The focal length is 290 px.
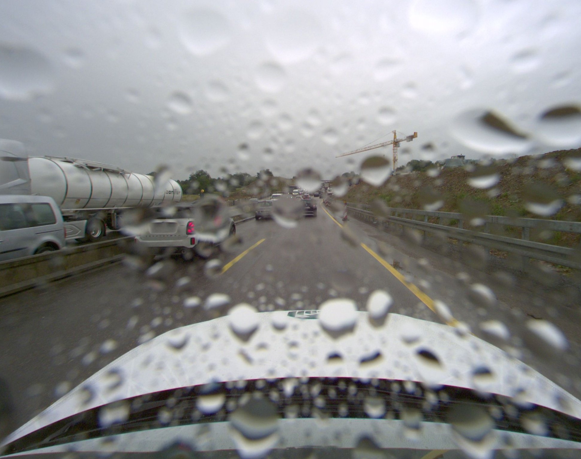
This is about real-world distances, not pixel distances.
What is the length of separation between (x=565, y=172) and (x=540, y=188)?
49.7 inches

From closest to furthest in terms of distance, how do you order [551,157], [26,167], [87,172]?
[26,167]
[87,172]
[551,157]

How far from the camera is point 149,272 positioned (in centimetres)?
709

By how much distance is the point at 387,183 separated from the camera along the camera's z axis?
47.7 m

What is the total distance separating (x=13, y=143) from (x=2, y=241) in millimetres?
5215

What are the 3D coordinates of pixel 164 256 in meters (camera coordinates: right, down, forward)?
(-2.76, 0.56, 6.67)

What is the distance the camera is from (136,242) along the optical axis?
699cm

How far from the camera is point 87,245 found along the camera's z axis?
712 cm

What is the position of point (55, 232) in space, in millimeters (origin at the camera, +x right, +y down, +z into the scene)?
(-5591, 34, 7373)

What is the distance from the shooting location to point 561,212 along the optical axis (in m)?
10.7

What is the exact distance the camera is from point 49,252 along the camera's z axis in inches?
251

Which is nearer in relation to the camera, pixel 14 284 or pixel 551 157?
pixel 14 284

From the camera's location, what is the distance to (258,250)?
9.30 metres

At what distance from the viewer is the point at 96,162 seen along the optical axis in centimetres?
1293

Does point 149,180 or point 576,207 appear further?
point 149,180

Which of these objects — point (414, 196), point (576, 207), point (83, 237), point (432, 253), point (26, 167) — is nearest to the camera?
point (83, 237)

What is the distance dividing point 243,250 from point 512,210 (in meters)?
12.7

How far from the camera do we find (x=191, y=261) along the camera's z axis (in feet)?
23.3

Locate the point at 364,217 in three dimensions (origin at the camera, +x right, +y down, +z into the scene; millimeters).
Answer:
(6346, -1061, 24498)

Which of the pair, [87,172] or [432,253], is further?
[87,172]

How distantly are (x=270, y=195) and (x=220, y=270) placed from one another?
17.0 metres

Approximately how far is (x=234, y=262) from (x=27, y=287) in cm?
390

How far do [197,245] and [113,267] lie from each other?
195cm
